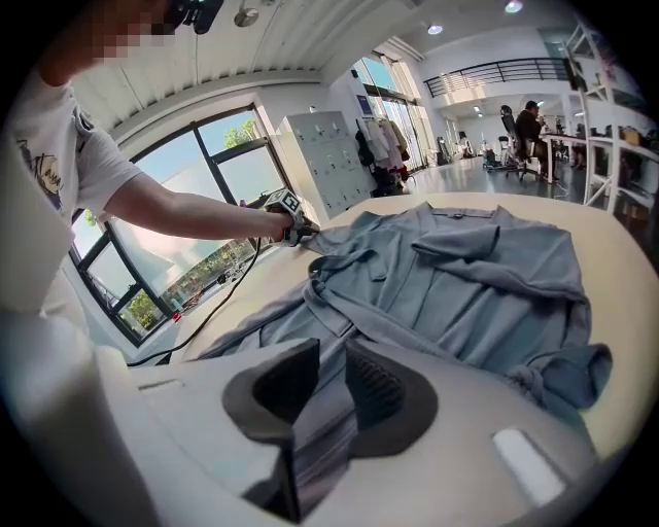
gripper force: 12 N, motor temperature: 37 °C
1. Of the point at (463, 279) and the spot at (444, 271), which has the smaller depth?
The point at (463, 279)
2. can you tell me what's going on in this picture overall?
a blue-grey long-sleeved garment is spread out on a pale table, and a person in a white t-shirt is reaching over it with a device on their hand. dark gripper jaws are in the foreground. behind them is a bright room with big windows, lockers, hanging clothes and someone sitting at a desk.
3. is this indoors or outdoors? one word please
indoors
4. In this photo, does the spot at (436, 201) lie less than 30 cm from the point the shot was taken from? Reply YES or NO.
NO
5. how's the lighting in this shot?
bright, with daylight from the windows
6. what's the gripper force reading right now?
12 N
